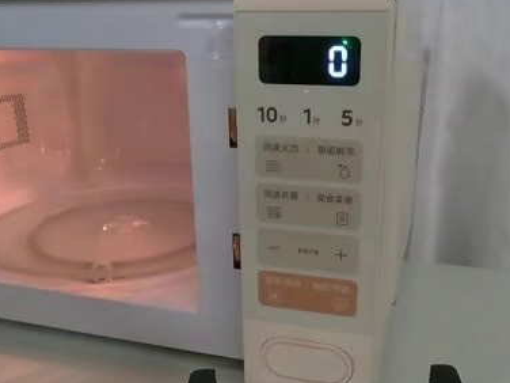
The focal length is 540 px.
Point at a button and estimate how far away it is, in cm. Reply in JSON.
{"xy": [308, 360], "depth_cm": 32.9}
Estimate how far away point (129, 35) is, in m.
0.294
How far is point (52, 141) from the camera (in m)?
0.629
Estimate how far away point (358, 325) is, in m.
0.313
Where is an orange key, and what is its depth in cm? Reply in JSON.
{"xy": [305, 295], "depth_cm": 31.5}
